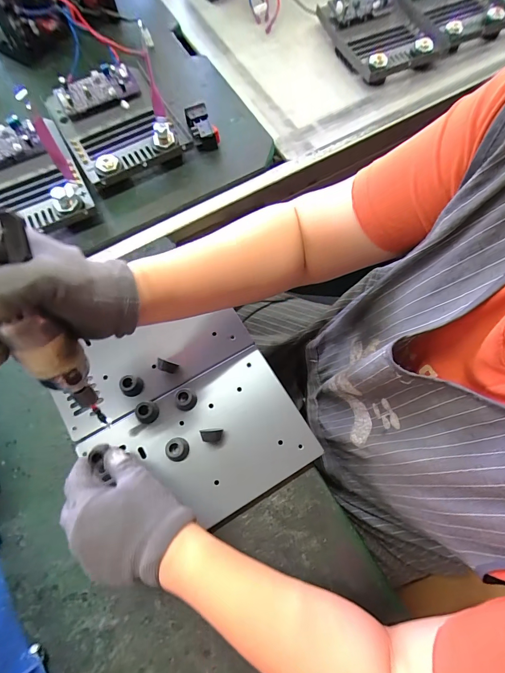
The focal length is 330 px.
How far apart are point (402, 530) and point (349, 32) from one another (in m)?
0.799

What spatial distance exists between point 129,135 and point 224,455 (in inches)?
18.86

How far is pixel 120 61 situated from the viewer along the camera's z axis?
1.836 feet

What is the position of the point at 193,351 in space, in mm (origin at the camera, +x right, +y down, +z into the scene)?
(-69, 23, 398)

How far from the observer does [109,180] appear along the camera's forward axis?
0.490 m

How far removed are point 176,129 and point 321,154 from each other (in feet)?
0.708

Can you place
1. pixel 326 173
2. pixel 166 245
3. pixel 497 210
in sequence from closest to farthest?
pixel 497 210
pixel 166 245
pixel 326 173

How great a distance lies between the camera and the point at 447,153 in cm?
24.2

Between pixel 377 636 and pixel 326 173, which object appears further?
pixel 326 173

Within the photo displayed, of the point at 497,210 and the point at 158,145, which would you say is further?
the point at 158,145

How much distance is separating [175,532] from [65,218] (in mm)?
414

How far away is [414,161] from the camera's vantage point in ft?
0.863

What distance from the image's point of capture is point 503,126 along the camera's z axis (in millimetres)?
206

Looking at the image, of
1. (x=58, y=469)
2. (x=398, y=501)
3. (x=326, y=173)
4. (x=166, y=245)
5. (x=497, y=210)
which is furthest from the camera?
(x=326, y=173)

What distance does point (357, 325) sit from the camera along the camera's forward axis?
0.387 metres

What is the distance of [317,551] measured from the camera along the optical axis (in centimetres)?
31.6

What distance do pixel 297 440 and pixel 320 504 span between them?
0.240ft

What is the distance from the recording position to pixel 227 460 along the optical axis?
0.346m

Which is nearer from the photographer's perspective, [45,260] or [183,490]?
[45,260]

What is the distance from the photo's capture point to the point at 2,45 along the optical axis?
0.605m

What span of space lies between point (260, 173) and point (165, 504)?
0.459 metres

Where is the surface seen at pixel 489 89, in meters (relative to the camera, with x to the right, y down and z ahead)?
(0.151, -0.153, 0.228)

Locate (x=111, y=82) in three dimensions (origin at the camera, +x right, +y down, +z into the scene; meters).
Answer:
(-0.200, -0.355, 0.543)
